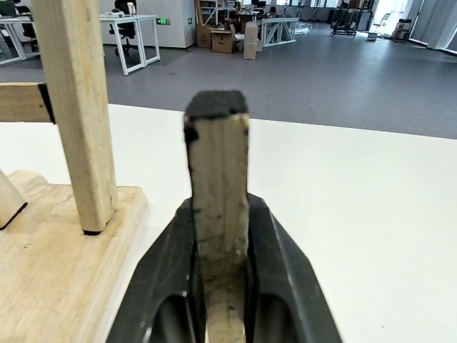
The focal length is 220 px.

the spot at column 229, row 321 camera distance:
3 inches.
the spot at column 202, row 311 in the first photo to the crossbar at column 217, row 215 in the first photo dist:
1 inch.
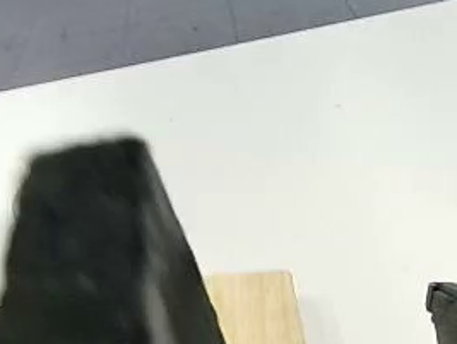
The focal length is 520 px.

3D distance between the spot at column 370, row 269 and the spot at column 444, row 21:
8 inches.
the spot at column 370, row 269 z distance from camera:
8 inches.
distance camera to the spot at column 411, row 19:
14 inches.
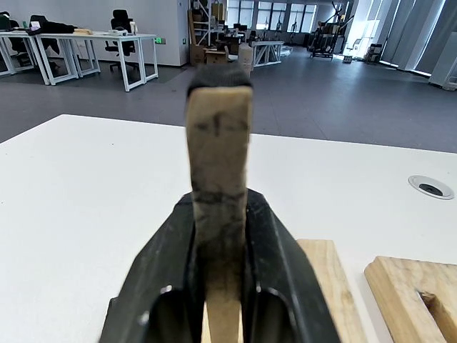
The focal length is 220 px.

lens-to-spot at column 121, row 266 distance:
8 inches.
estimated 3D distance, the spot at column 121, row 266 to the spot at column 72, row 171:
8 inches.
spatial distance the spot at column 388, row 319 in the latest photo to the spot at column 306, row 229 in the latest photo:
4 inches.
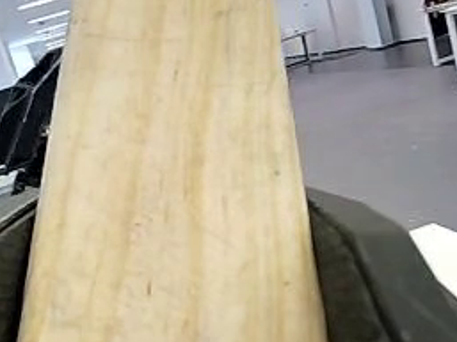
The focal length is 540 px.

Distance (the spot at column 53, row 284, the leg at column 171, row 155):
1 inch.
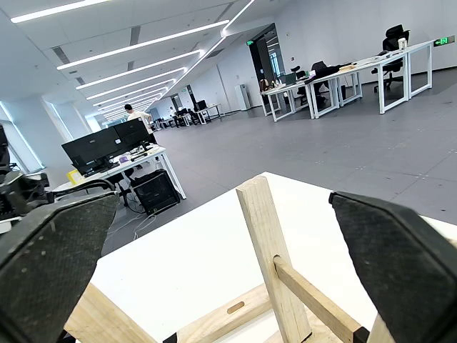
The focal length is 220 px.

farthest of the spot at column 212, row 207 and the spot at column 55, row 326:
The spot at column 212, row 207.
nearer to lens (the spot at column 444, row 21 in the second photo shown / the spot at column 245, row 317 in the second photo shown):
The spot at column 245, row 317 in the second photo shown.
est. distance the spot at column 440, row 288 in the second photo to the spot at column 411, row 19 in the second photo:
12 inches.
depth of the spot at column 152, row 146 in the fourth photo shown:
3 inches.
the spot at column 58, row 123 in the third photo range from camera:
18 inches.
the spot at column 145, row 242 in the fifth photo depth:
28 inches.
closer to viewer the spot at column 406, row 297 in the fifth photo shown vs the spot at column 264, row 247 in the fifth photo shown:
The spot at column 406, row 297 in the fifth photo shown.
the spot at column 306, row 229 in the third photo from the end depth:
10 inches.
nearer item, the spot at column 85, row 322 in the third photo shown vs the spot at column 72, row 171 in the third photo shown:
The spot at column 85, row 322 in the third photo shown.
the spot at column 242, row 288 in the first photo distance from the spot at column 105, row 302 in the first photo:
6 inches.
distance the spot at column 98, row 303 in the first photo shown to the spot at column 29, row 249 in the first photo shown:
3 inches.
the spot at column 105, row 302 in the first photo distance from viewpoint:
6 inches.
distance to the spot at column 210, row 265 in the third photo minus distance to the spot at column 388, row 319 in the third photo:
-4 inches.
